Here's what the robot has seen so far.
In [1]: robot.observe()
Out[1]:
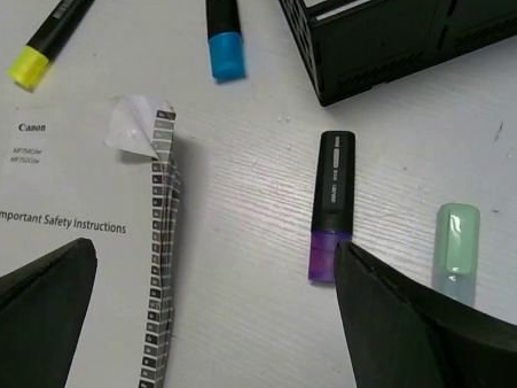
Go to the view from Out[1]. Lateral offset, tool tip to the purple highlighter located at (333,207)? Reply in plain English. Best guess: 7.2 cm right.
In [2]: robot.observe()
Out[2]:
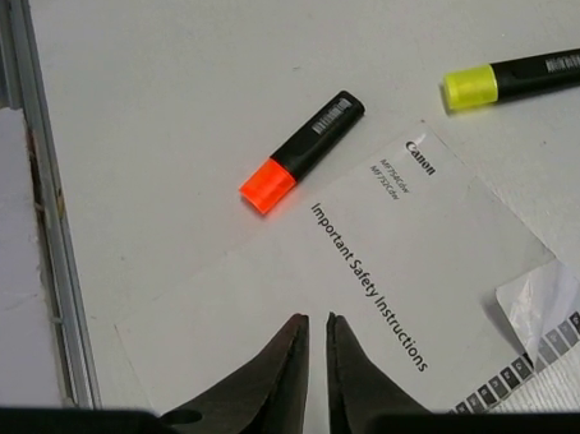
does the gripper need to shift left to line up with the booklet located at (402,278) No.
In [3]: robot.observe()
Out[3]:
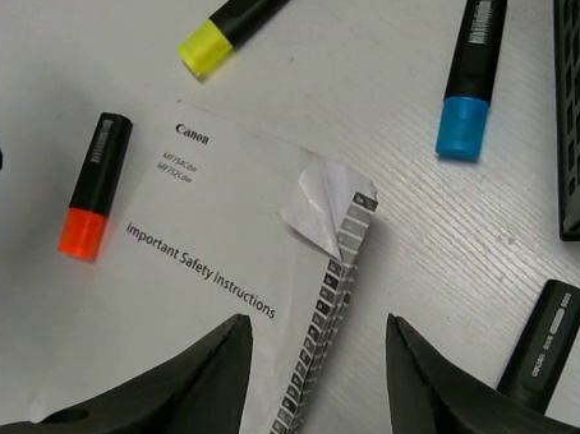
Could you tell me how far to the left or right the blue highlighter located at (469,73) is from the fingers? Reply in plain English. Approximately 8.2 cm right.
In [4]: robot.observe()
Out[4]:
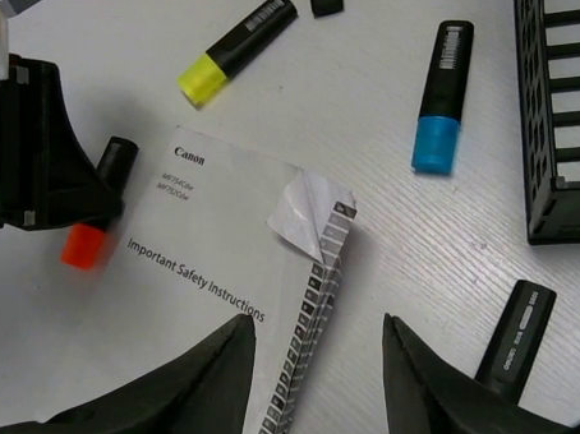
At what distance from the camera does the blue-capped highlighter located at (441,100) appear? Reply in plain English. Depth: 32.1 cm.
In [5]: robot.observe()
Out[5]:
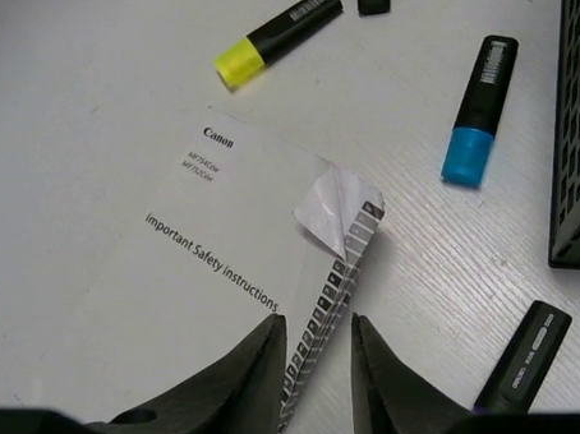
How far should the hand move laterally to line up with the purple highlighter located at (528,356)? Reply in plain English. Approximately 11.4 cm right.
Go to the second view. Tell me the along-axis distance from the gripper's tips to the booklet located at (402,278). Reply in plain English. 11.4 cm ahead.
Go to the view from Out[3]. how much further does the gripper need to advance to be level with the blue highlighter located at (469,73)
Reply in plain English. Roughly 19.4 cm.
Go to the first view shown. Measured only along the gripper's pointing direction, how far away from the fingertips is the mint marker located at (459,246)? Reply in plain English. The mint marker located at (459,246): 7.3 cm.
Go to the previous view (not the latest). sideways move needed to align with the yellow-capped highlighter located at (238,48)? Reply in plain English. For the yellow-capped highlighter located at (238,48): 7.0 cm left.
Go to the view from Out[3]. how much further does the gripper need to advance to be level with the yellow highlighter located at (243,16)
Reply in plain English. Roughly 26.4 cm ahead of the tips.
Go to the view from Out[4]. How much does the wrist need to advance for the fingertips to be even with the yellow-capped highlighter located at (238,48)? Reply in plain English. It's 28.0 cm.
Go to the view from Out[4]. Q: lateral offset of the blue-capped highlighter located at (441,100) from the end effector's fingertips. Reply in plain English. 7.1 cm right, approximately.
